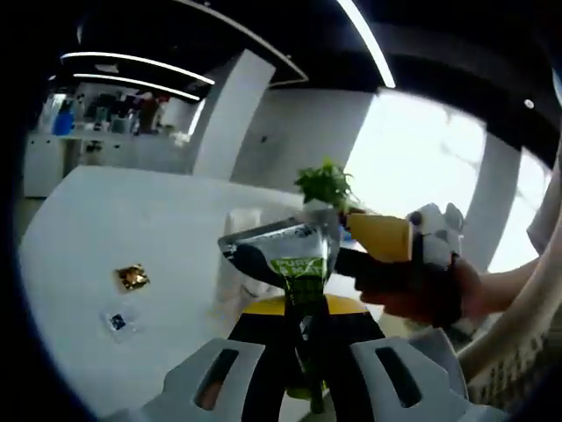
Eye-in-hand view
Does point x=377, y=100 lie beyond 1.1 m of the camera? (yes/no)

Yes.

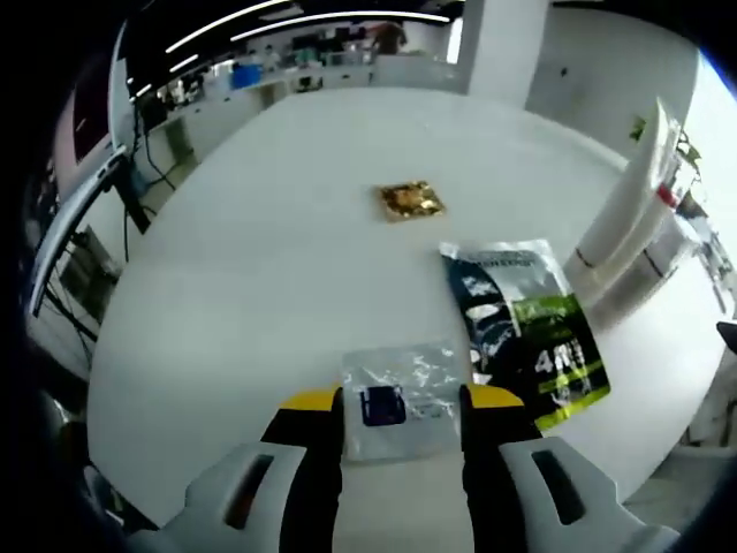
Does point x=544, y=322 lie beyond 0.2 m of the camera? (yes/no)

No.

